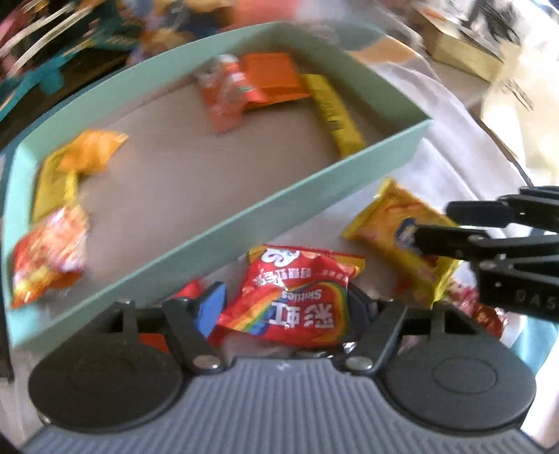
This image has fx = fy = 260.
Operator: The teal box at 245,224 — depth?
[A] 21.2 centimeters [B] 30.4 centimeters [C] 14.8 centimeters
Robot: [C]
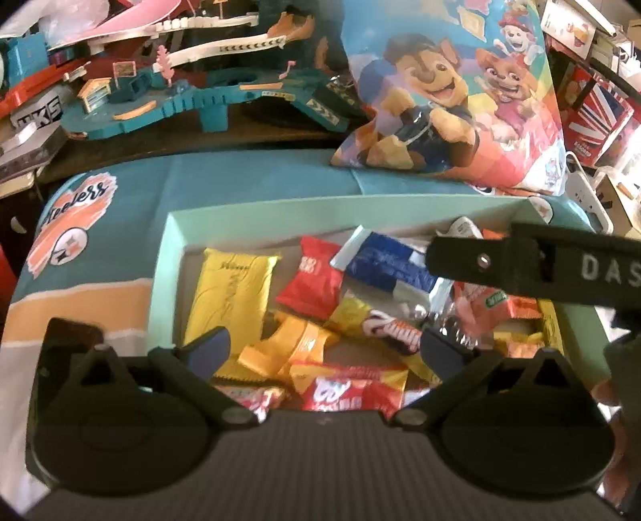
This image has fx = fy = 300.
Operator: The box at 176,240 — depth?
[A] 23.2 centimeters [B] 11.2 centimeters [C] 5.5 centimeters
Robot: [A]
